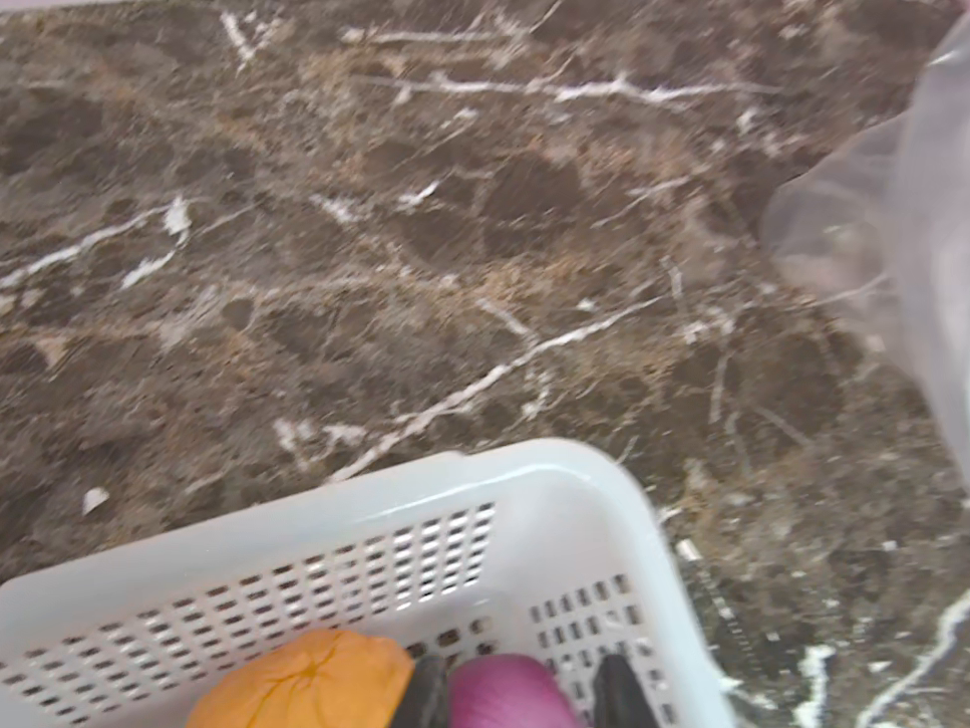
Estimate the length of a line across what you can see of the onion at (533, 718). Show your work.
Actual span: about 1.5 cm
Edges: (451, 723), (578, 716)
Span in the image = sqrt((578 - 451)^2 + (723 - 716)^2) = 127 px
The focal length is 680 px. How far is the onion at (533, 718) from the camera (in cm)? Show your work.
Depth = focal length * actual span / span in the image = 680 * 1.5 / 127 = 8.0 cm
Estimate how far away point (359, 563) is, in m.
0.248
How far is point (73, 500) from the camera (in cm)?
30.4
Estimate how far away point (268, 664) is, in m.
0.245
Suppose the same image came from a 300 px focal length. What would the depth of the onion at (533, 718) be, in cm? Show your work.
Depth = focal length * actual span / span in the image = 300 * 1.5 / 127 = 3.5 cm
